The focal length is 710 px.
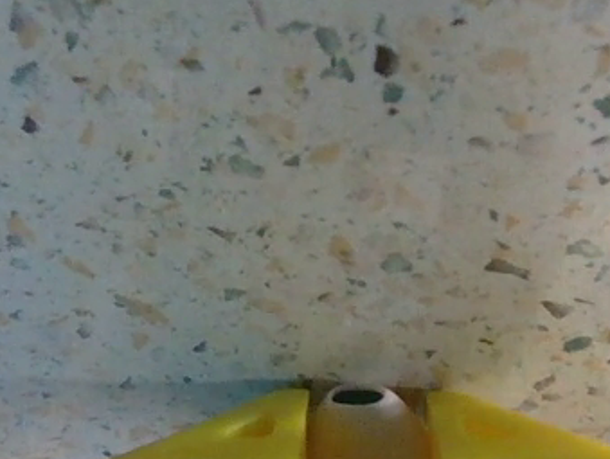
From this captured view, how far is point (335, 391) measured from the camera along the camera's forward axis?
9.0 centimetres

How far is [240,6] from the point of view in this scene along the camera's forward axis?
5.8 cm

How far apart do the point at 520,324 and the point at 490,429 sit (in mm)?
12

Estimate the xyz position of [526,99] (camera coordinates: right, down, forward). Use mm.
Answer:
(20, -12, 61)

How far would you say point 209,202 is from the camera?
7.4 centimetres

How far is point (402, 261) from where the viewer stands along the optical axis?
0.076 m

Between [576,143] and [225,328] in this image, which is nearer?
[576,143]

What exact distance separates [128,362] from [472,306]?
45 millimetres

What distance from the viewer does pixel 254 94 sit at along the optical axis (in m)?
0.064

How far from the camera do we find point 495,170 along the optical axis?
66 mm

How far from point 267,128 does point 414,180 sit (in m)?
0.015

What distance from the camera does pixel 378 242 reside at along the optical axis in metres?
0.074

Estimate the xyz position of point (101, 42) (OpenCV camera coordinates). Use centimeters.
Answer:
(-1.8, -1.7, 6.2)

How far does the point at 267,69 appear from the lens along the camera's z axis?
62 millimetres

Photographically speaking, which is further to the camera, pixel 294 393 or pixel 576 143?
pixel 294 393

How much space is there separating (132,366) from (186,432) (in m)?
0.017

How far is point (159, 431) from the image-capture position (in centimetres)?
10.4

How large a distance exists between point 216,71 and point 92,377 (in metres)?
0.052

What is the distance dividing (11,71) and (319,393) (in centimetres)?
5.4

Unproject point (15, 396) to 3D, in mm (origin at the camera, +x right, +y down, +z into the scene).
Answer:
(-40, 23, 102)

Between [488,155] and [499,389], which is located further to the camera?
[499,389]
